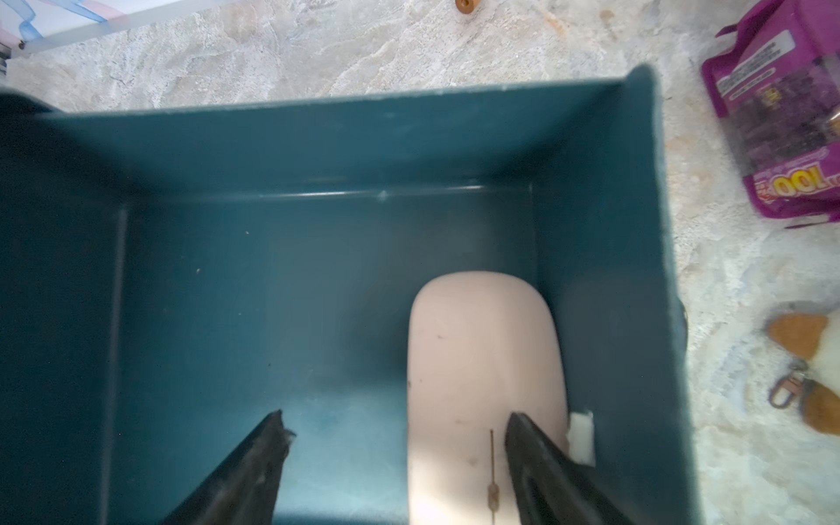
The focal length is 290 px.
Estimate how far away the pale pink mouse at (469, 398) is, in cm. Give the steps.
True size ≈ 6.0 cm
Edge pixels: (407, 398), (566, 398)
Size in the image = 566 - 407 = 159 px
Depth = focal length · true size / size in the image = 290 · 6.0 / 159 = 10.9 cm
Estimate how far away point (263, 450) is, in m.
0.080
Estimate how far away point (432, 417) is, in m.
0.108
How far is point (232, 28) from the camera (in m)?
0.343
